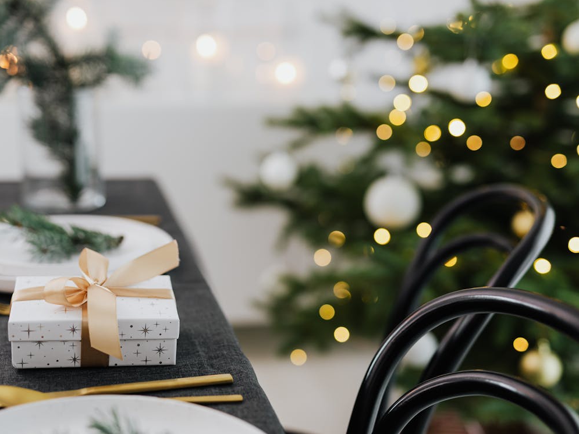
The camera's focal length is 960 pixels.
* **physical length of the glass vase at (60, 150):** 17cm
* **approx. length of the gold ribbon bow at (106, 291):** 15cm
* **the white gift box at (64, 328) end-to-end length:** 15cm
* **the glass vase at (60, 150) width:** 11cm
